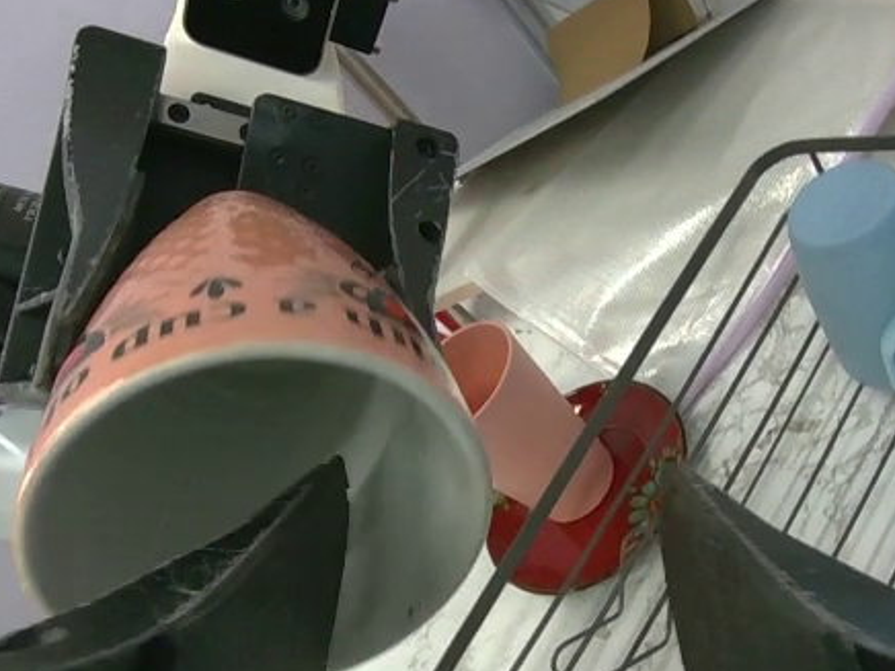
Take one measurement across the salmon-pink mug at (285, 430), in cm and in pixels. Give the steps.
Physical size ≈ 6.3 cm
Edges: (55, 382), (487, 473)
Size in pixels = √((487 - 55)² + (473 - 382)²) = 441 px
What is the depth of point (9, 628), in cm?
70.5
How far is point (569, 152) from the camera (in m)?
0.70
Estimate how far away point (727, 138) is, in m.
0.56
